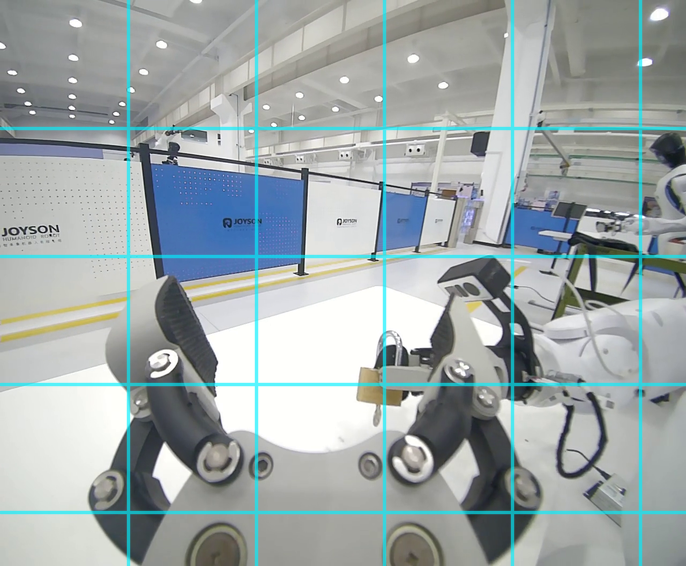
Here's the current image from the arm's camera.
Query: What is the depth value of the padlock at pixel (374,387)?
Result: Approximately 25 centimetres.
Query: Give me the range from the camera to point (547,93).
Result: Approximately 473 centimetres.
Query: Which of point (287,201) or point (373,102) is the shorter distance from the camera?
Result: Point (287,201).
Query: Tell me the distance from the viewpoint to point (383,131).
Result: Approximately 635 centimetres.
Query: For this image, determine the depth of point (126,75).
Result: Approximately 573 centimetres.
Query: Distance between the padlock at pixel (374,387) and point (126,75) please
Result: Approximately 903 centimetres.
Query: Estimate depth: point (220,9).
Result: Approximately 411 centimetres.
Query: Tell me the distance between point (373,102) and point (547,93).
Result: Approximately 367 centimetres.
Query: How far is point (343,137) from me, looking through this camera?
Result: Approximately 646 centimetres.
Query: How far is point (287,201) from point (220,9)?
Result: Approximately 452 centimetres.
